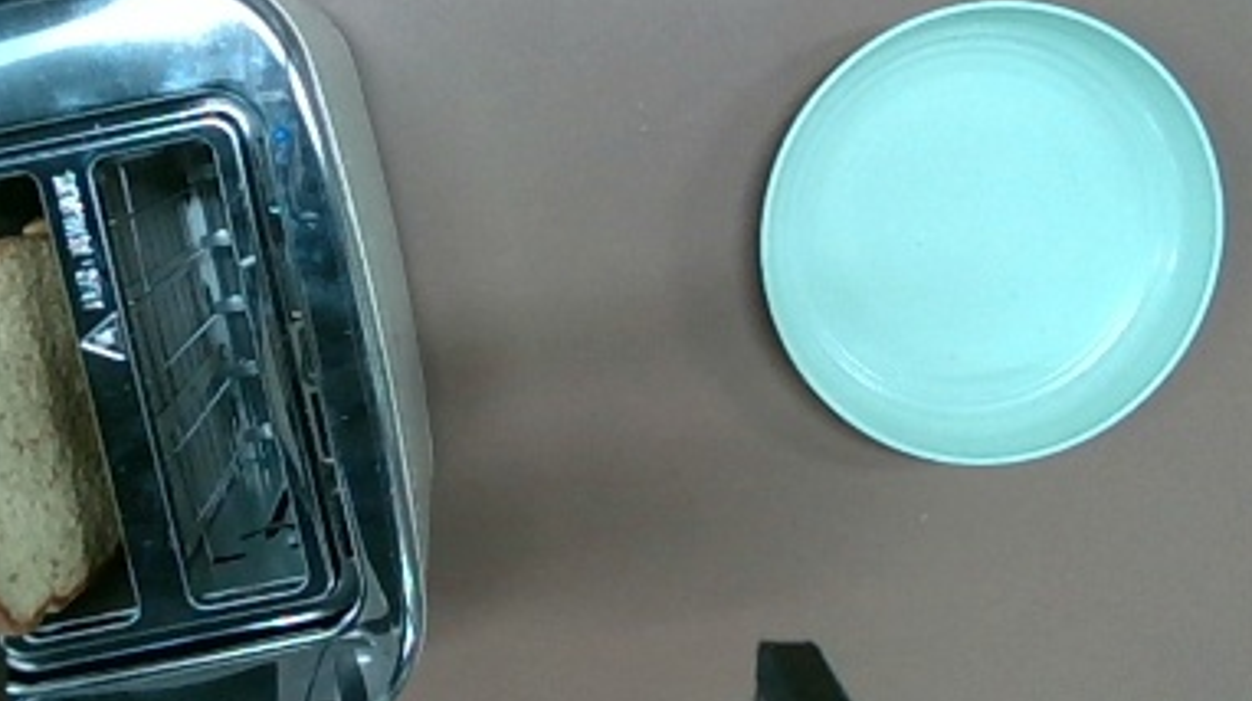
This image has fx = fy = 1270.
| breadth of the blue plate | 19.8 cm. |
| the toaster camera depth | 36.1 cm. |
